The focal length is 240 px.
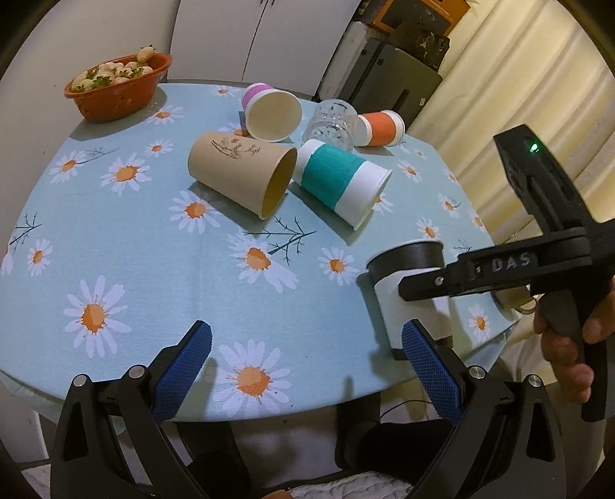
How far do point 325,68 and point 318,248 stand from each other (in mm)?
1532

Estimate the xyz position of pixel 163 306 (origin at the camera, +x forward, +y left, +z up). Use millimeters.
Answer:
(149, 107, -36)

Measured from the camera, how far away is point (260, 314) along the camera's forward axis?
175 mm

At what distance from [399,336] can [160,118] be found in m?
0.39

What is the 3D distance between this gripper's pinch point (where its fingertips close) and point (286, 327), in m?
0.05

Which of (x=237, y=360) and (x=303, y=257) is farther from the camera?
(x=303, y=257)

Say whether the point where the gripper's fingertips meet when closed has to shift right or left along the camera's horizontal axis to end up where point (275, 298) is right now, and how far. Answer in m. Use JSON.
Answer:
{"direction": "left", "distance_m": 0.026}

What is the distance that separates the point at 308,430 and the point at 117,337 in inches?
20.83

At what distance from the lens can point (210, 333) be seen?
0.361ft

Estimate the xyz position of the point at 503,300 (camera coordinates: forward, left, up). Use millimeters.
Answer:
(288, -318, -71)

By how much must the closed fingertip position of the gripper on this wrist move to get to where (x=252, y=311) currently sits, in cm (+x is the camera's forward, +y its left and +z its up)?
(4.3, 4.2, -0.7)

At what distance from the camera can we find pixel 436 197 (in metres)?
0.39

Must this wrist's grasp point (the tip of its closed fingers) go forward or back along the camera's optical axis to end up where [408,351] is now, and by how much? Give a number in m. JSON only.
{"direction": "back", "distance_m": 0.028}

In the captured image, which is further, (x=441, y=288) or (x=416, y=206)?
(x=416, y=206)

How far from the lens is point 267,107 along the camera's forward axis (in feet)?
0.80

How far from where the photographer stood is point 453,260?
306 millimetres

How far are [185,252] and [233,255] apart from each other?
0.04 m

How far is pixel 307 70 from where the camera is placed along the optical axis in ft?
3.83

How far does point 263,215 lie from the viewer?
212 millimetres

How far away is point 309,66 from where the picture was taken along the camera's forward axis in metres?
1.15

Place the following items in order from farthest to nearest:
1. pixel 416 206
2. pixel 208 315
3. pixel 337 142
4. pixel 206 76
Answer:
1. pixel 206 76
2. pixel 416 206
3. pixel 337 142
4. pixel 208 315

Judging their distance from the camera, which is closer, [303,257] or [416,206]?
[303,257]

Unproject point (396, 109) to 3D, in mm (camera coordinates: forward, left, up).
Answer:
(1004, -454, 764)

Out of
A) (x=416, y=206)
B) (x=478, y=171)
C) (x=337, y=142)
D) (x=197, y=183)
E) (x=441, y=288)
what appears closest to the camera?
(x=441, y=288)

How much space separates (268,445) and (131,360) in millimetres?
479

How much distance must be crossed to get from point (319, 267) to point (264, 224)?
0.07m

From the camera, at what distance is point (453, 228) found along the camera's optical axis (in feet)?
1.16
